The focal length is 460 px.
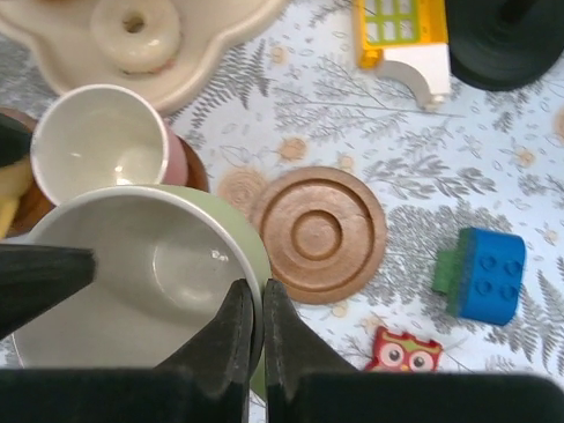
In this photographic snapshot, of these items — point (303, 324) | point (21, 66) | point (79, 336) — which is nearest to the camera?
point (303, 324)

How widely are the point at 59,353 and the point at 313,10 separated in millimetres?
339

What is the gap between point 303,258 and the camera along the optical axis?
362mm

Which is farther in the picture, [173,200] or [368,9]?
[368,9]

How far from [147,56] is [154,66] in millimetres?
10

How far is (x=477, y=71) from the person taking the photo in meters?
0.371

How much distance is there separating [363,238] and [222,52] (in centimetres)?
19.1

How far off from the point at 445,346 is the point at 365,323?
6.6cm

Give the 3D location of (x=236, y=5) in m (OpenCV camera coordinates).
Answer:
(-0.038, -0.170, 0.380)

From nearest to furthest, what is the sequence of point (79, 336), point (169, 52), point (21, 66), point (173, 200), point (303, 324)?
point (303, 324)
point (173, 200)
point (79, 336)
point (169, 52)
point (21, 66)

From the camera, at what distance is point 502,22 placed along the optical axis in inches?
14.48

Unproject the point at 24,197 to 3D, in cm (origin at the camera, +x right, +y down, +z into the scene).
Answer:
(-21.0, -1.2, 36.1)

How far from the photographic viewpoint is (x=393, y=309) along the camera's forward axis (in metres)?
0.365

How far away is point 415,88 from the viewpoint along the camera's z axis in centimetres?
37.1

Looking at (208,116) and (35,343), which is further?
(208,116)

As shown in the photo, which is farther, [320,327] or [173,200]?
[320,327]

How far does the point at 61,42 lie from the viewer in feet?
1.247

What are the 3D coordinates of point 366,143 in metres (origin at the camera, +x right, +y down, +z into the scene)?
(0.069, -0.055, 0.378)

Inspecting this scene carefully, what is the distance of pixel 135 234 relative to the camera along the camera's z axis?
0.185 m

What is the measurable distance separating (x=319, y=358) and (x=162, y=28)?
0.336 m

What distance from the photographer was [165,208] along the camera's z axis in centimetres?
18.4

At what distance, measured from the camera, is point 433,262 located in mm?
368

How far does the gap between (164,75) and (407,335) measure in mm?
287
